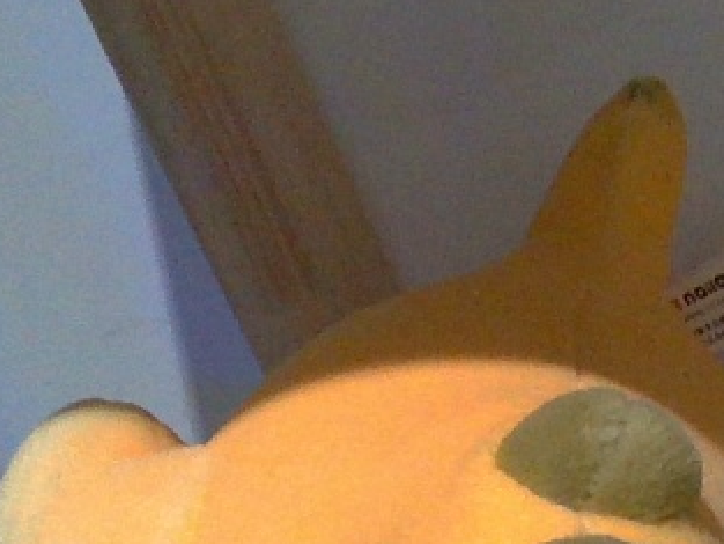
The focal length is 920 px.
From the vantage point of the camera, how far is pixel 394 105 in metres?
0.368

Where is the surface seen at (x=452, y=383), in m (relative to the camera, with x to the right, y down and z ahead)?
(0.013, 0.016, 0.134)

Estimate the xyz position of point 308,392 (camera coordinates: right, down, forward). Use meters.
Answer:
(-0.008, 0.019, 0.147)

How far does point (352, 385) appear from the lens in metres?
0.142

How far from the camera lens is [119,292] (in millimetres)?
469

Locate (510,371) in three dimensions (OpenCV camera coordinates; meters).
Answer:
(0.022, 0.015, 0.135)

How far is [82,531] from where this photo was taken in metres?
0.159

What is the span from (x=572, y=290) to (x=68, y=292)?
0.366 metres

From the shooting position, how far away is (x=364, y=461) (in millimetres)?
121

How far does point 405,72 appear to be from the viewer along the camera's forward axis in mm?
362

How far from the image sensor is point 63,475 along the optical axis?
17.1 cm

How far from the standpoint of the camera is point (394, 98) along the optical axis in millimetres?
367

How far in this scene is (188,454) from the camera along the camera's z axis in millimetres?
162

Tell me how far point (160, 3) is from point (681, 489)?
0.878 ft
